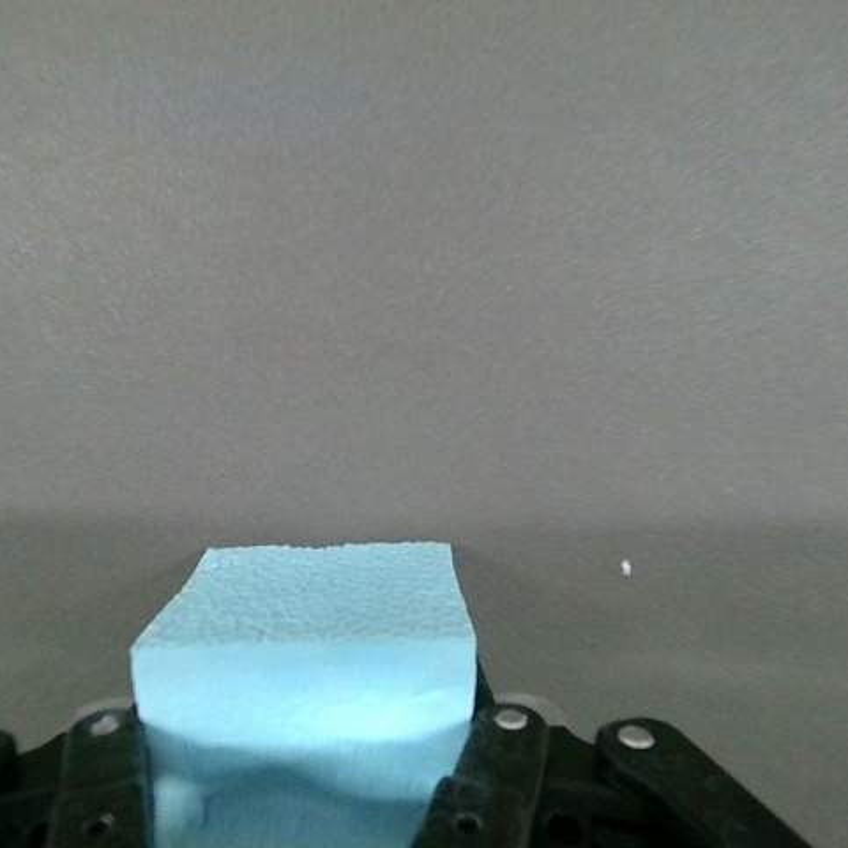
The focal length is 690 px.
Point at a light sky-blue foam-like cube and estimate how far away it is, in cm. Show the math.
Location: (304, 675)
Edge pixels: (137, 696), (472, 693)
Apparent span = √((472 − 137)² + (696 − 693)²) = 335 px
Physical span ≈ 5.4 cm
Depth = focal length × physical span ÷ apparent span = 690 × 5.4 ÷ 335 = 11.1 cm
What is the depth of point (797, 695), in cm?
17.0
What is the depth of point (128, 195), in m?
0.166
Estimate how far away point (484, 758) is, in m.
0.101
